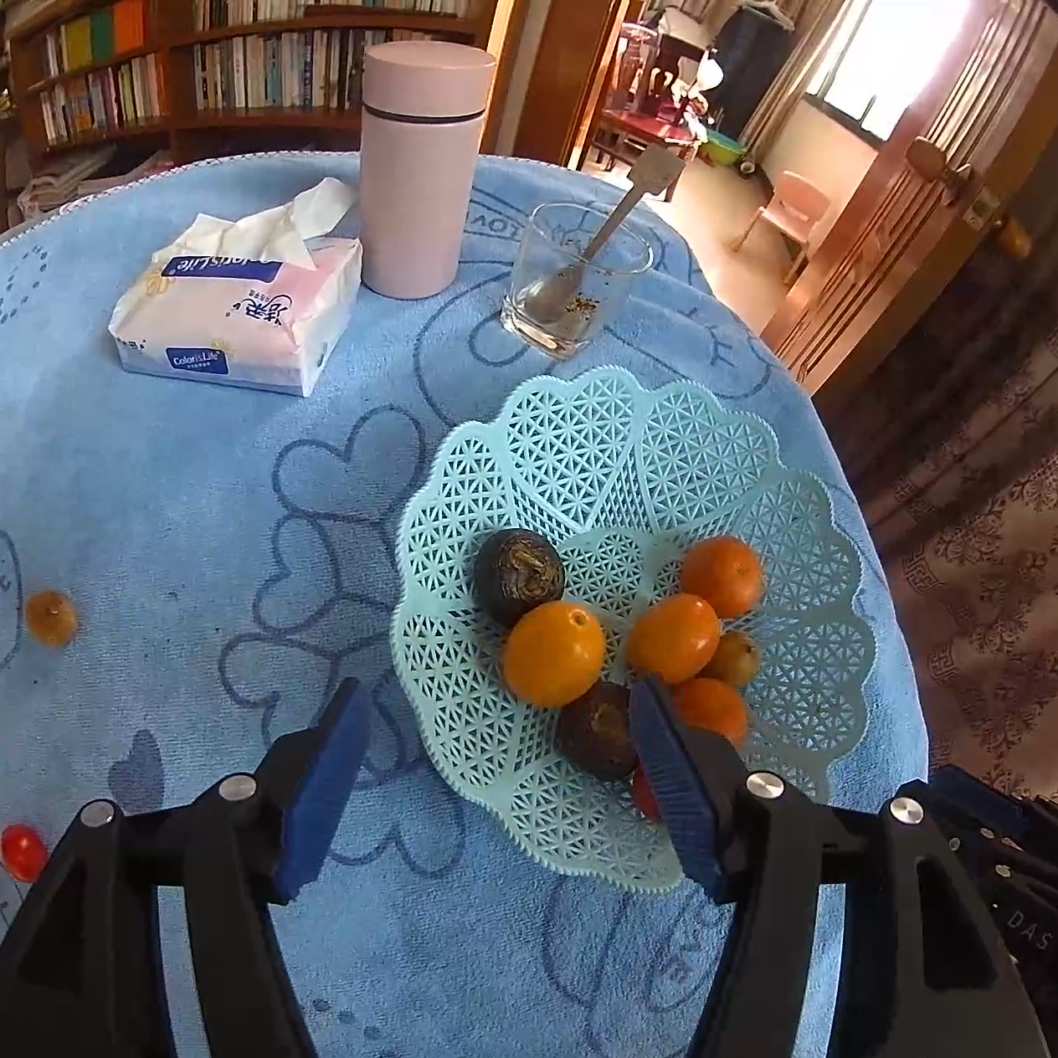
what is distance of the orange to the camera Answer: Roughly 180mm
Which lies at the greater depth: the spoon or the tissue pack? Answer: The spoon
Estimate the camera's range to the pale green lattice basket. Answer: Roughly 226mm
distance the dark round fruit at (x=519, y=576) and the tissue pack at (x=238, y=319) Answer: Roughly 179mm
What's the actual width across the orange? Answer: Roughly 42mm
